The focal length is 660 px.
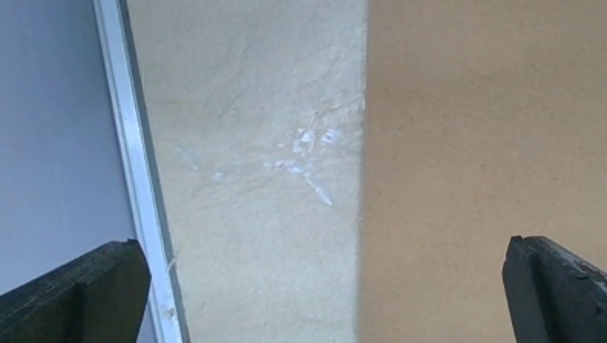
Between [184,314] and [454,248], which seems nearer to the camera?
[454,248]

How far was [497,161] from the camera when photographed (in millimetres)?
273

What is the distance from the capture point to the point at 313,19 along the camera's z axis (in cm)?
28.3

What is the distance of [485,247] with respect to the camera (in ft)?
0.92

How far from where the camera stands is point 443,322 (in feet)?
0.95

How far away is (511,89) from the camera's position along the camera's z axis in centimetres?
26.6

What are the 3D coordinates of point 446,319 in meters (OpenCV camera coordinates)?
(0.064, 0.065, 0.290)

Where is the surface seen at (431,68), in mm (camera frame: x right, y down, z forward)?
(54, -44, 273)

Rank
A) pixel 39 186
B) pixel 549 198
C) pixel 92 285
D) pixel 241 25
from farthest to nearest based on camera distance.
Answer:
pixel 39 186, pixel 241 25, pixel 549 198, pixel 92 285

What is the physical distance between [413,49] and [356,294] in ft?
0.37

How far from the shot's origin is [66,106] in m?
0.33

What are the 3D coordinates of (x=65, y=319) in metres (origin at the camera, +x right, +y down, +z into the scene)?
(-0.039, 0.024, 0.113)

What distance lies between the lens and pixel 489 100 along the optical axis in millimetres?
269

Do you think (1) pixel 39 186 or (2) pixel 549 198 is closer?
(2) pixel 549 198

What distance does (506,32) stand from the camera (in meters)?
0.26

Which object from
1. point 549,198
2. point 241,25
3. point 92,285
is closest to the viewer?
point 92,285

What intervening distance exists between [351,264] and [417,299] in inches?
1.30

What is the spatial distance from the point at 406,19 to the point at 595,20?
0.251 feet

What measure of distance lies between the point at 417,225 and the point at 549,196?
0.06 m

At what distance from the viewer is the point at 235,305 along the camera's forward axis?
1.035 feet

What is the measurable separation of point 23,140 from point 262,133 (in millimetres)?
108
